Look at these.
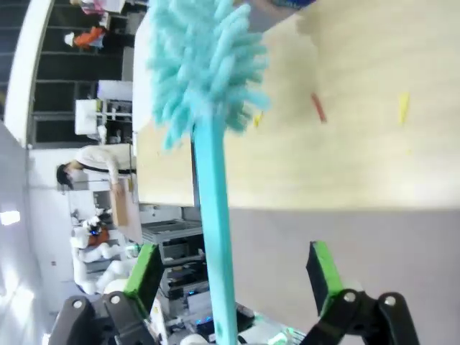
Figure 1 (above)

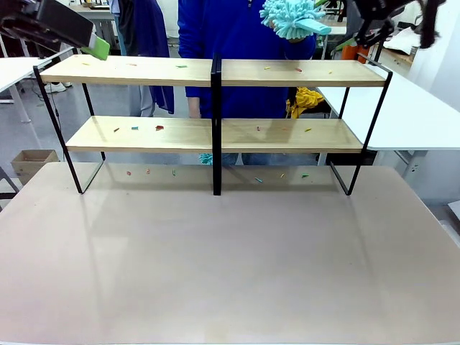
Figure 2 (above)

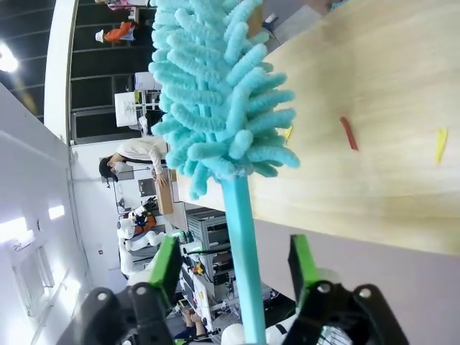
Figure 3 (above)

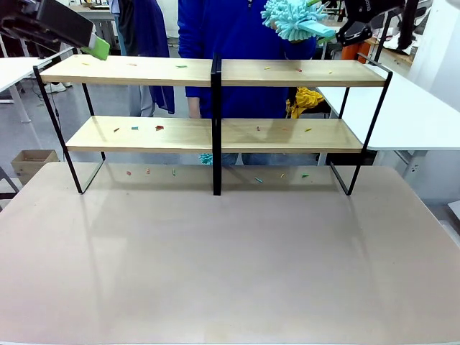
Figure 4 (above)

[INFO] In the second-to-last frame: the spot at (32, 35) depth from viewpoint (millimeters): 4325
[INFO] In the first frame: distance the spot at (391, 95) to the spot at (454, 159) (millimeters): 67
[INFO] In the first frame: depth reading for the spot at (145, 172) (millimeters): 657
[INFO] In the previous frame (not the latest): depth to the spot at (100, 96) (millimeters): 5848
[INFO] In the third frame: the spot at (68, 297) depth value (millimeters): 3277
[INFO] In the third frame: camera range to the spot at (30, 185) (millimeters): 2773
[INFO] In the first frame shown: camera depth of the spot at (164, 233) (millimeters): 2207
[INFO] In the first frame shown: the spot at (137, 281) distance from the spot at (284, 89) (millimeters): 222
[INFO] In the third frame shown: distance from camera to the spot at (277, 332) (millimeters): 858
